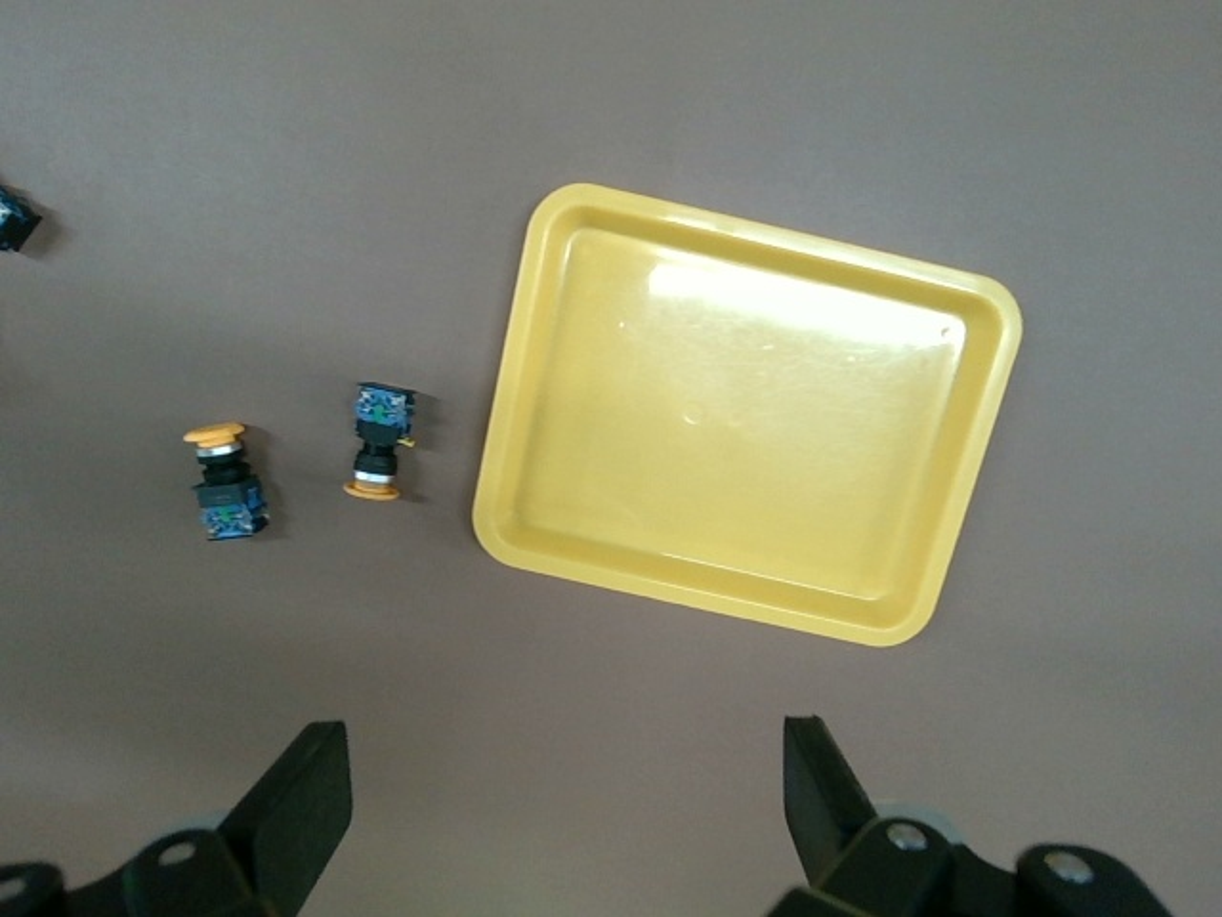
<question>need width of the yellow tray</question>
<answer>Roughly 32.9 centimetres.</answer>
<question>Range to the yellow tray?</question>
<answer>Roughly 52.5 centimetres.</answer>
